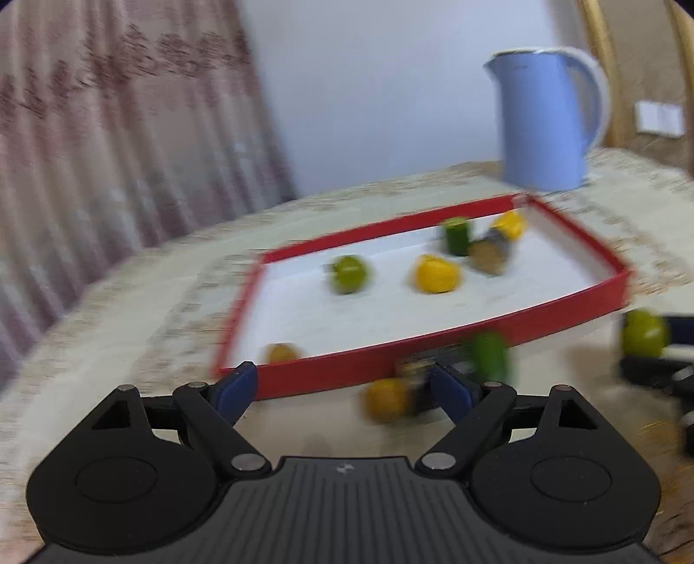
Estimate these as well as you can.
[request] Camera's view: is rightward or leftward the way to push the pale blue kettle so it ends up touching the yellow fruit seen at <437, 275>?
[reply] leftward
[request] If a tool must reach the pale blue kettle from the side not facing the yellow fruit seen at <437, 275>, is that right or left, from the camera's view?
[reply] right
